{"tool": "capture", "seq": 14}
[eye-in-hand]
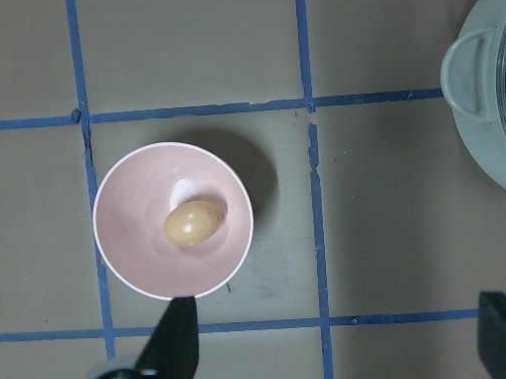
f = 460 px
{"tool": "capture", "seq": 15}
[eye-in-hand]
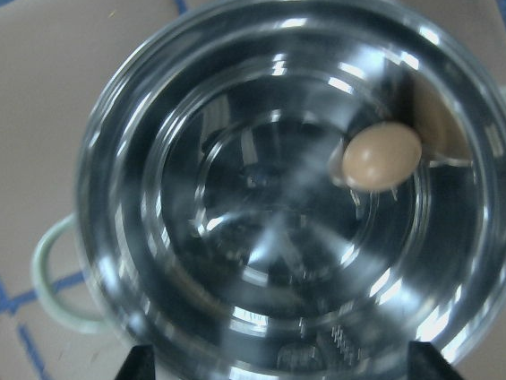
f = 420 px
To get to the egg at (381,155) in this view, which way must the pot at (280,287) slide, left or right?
right
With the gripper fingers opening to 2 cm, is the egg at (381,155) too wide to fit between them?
Yes
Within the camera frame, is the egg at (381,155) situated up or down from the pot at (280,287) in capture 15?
up
